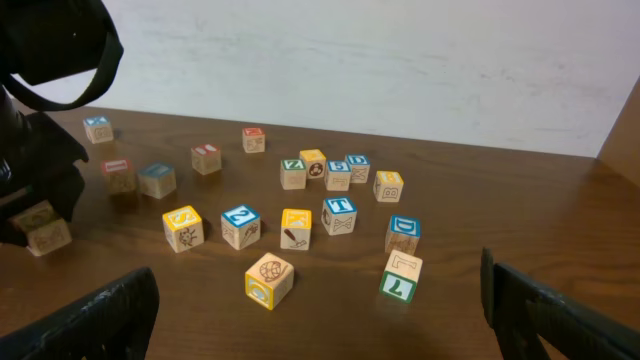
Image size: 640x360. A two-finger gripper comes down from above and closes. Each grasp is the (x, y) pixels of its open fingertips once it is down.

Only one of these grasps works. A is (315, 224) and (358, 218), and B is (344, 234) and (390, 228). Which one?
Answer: A

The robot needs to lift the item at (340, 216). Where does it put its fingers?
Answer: [[315, 225], [358, 219]]

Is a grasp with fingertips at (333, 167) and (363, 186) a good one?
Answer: Yes

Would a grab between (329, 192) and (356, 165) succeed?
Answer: Yes

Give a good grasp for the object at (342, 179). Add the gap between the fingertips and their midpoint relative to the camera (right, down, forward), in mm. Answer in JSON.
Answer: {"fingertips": [[321, 185], [371, 174]], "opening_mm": 85, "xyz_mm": [42, 2, 456]}

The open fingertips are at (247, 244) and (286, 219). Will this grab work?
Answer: No

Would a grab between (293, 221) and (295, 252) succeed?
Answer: Yes

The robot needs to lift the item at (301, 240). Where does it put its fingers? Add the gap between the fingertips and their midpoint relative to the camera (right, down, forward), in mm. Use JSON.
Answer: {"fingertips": [[271, 234], [318, 237]], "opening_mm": 50, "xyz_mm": [-24, 61, 347]}

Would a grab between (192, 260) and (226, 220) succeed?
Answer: No

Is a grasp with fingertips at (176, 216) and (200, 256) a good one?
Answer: Yes

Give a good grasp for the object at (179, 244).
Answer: [[158, 247], [208, 226]]

